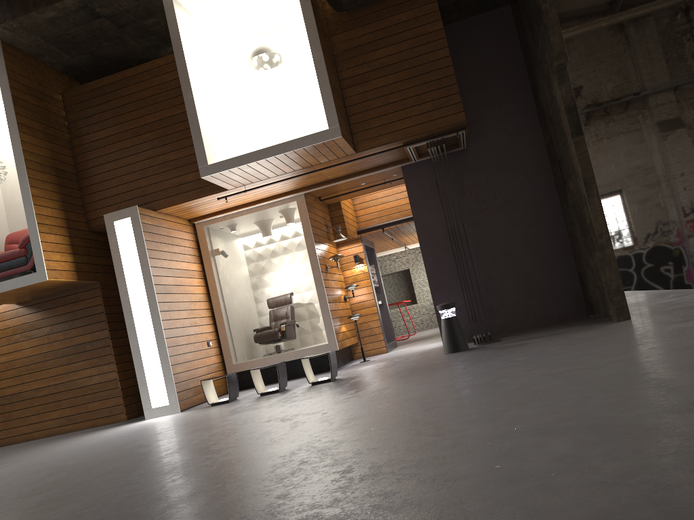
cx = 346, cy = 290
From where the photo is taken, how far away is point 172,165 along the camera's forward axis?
9197mm

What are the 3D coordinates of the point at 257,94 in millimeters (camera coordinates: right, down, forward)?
(-1459, -3179, 9751)

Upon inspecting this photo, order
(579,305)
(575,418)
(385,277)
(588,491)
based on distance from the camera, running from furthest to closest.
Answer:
(385,277), (579,305), (575,418), (588,491)

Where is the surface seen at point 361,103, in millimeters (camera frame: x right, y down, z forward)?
(208, -2673, 8583)

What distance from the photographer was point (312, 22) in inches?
306

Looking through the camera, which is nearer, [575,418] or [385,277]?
[575,418]

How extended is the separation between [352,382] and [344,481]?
452 centimetres

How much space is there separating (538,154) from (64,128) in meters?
7.49

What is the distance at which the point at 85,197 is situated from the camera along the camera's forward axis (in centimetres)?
951

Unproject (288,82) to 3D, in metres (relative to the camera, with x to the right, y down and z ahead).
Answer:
(-0.94, -3.33, 9.64)

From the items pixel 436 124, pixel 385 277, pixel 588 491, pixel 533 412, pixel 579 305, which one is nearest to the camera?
pixel 588 491

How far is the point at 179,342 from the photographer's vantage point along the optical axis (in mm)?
9066

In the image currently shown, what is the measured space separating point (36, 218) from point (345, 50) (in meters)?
4.97

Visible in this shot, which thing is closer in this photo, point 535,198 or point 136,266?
point 136,266

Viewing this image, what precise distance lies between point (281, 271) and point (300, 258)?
1.56ft

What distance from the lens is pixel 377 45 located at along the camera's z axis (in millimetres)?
8536

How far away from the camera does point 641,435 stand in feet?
7.89

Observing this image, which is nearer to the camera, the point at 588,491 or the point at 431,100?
the point at 588,491

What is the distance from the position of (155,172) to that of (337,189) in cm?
309

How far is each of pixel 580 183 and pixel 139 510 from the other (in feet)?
21.2

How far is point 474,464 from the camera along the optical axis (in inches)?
99.7

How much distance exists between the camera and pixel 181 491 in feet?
10.9

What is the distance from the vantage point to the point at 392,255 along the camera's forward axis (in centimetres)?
1938
